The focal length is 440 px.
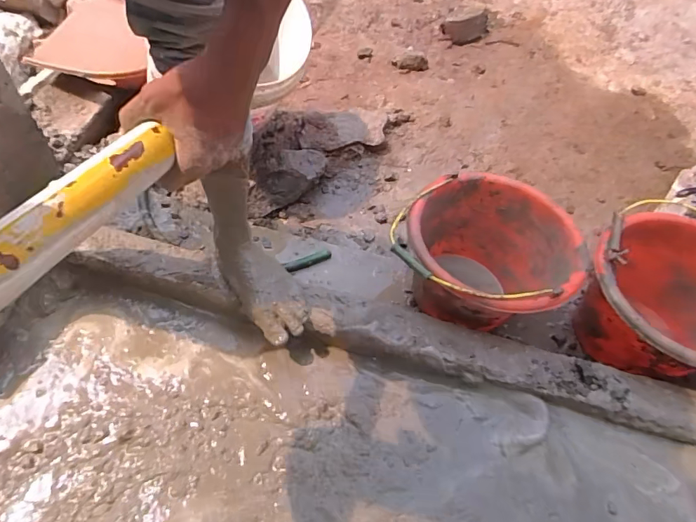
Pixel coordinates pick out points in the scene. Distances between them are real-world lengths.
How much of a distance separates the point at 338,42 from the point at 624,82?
2.505 ft

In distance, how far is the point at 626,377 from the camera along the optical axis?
27.65 inches

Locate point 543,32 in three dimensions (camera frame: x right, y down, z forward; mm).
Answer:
(553, -655, 1316)

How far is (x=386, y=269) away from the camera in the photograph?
36.07 inches

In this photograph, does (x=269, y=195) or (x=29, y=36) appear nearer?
(x=269, y=195)

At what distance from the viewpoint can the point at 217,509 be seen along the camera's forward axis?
0.566m

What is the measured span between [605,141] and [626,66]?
0.248m

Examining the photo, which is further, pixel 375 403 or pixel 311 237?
pixel 311 237

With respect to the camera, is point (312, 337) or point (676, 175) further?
point (676, 175)

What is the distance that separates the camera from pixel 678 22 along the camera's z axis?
1.303 m

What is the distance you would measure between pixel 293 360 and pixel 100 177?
46.6cm

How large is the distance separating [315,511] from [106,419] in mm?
323

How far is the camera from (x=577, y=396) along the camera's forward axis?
671 mm

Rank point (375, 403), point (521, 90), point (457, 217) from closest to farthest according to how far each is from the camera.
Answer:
point (375, 403)
point (457, 217)
point (521, 90)

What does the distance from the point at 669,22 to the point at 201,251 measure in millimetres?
1421

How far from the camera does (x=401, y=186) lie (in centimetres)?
104.9

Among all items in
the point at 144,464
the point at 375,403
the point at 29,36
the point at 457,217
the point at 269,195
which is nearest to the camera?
the point at 144,464

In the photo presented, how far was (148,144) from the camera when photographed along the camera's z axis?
0.333m

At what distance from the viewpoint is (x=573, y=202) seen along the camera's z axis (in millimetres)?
1069

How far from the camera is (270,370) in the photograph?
2.234 feet

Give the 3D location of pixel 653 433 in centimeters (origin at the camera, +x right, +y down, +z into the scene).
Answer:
(44.7, 25.4, 69.3)

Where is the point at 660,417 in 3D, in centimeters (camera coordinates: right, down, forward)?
(44.4, 22.4, 67.4)

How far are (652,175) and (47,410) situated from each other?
1314 mm
